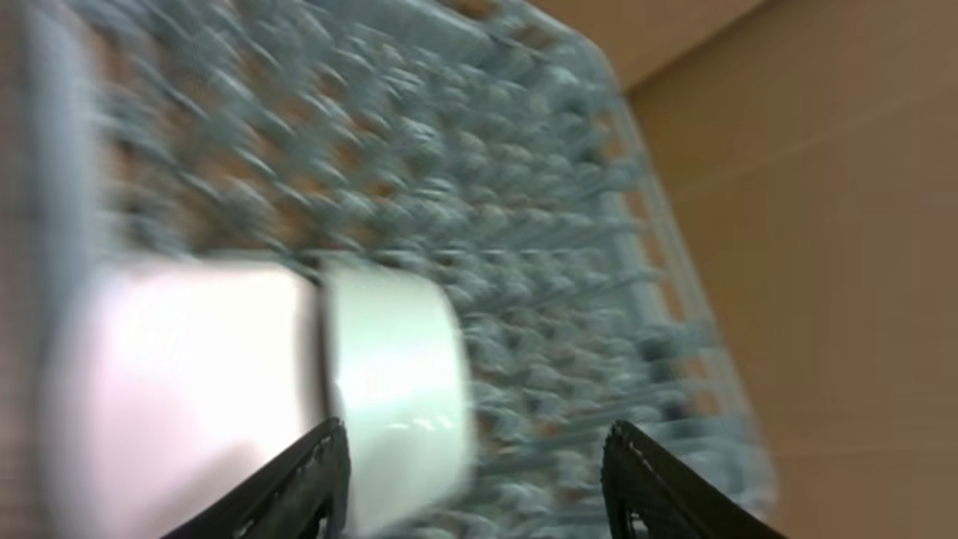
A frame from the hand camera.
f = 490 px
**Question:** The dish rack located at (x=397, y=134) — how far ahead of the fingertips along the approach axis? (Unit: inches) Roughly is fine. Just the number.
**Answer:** 13

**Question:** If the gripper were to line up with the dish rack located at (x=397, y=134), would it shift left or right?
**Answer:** left

